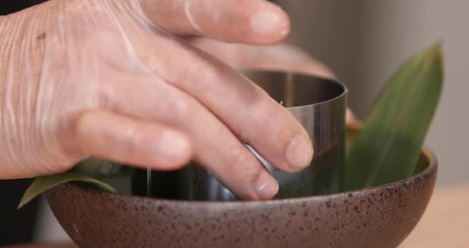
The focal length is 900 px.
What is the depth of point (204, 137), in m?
0.321
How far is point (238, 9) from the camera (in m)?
0.311
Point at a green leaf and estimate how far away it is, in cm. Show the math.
Location: (397, 123)
Opposite edges: (358, 188), (440, 45)
Size in the image = sqrt((440 - 358)^2 + (188 - 45)^2) = 165 px
Actual size ≈ 7.4 cm
Distance from the camera = focal length * actual size / size in the image = 900 * 7.4 / 165 = 40.4 cm
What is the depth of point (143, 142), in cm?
29.5
